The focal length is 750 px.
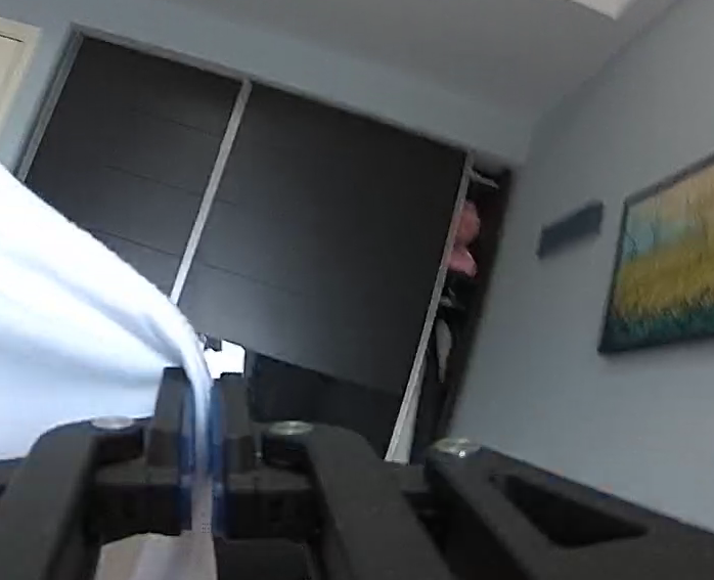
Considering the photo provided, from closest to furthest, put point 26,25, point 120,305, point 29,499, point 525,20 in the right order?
point 29,499, point 120,305, point 525,20, point 26,25

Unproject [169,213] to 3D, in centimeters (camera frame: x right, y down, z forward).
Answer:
(-66.9, -27.3, 268.8)

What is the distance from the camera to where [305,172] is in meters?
2.797

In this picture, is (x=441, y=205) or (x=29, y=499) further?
(x=441, y=205)

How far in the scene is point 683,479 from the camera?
133.9 cm

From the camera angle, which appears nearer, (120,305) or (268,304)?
(120,305)

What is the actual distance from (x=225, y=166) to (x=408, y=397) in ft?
3.512

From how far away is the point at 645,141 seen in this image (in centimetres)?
192.9

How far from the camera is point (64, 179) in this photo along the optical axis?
2.626 metres

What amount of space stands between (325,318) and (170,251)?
1.981 feet

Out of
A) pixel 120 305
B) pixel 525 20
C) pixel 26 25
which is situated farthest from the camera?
pixel 26 25

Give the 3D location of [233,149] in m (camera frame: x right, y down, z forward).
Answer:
(-0.446, -0.511, 2.755)

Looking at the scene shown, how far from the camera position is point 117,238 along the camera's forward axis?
2.640 meters

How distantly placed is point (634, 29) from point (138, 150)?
176.2 cm

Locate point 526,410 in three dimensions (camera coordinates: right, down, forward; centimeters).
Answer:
(49.9, 35.3, 219.4)

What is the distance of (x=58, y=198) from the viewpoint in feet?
8.573

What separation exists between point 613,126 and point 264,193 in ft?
4.132

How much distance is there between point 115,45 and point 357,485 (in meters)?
2.930

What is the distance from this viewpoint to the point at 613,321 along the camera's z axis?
1810 mm

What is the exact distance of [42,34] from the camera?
2.631 m

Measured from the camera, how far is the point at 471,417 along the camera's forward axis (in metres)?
2.630

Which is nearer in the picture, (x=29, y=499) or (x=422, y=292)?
(x=29, y=499)

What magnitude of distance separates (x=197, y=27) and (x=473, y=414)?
1.739 metres
